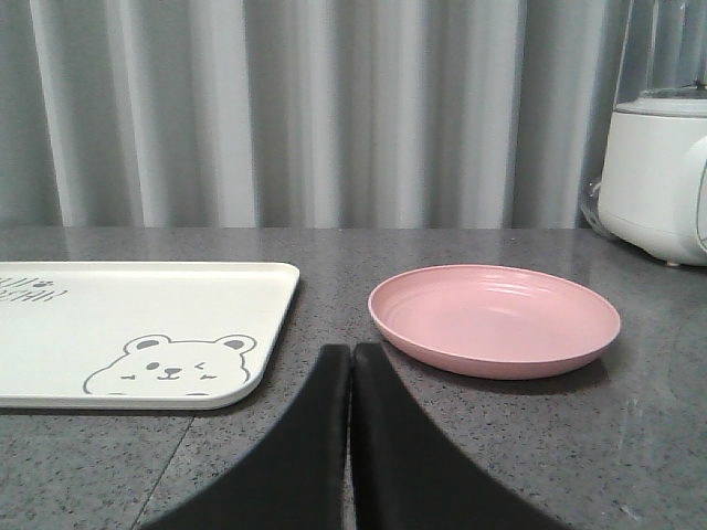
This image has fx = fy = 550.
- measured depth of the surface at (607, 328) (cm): 42
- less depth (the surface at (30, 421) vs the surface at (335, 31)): surface at (30, 421)
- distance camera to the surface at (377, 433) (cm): 8
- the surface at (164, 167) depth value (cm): 81
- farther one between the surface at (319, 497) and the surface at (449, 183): surface at (449, 183)
